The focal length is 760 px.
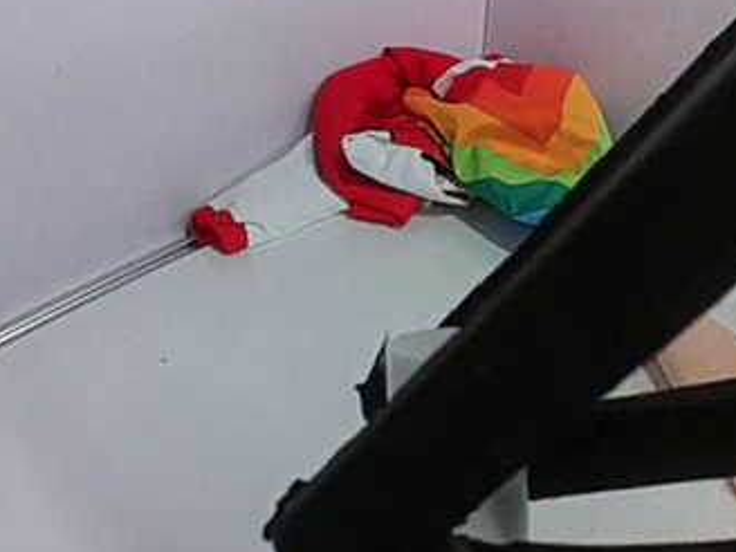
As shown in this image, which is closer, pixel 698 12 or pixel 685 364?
pixel 685 364

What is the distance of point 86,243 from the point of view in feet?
2.00

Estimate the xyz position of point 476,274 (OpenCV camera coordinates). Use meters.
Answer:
(0.085, -0.001, 0.595)

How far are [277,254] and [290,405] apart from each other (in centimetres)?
16.9

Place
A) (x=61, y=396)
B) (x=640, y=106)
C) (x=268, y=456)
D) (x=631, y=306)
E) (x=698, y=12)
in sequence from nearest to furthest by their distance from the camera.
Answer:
1. (x=631, y=306)
2. (x=268, y=456)
3. (x=61, y=396)
4. (x=698, y=12)
5. (x=640, y=106)

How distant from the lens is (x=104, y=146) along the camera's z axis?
0.58m

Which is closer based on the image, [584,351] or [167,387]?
[584,351]

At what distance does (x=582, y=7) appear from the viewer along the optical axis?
2.366 feet

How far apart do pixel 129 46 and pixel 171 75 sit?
4.9cm

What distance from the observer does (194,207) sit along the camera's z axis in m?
0.67

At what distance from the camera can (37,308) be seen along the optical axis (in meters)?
0.59

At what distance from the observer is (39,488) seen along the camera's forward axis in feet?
1.42

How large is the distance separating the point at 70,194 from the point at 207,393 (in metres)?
0.21

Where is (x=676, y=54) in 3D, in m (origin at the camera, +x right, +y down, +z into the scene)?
(0.288, -0.211, 0.661)

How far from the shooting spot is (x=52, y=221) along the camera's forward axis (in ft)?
1.90

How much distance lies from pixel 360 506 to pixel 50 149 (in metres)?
0.56

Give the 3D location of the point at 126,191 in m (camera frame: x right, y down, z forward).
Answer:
(-0.203, -0.070, 0.618)

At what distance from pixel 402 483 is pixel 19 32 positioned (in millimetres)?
536

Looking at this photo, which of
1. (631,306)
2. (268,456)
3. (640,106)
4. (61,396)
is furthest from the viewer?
(640,106)

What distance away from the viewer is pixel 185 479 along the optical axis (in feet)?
1.45

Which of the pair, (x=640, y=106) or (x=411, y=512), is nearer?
(x=411, y=512)

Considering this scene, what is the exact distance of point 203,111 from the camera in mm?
634

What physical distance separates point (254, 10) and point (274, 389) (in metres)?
0.33
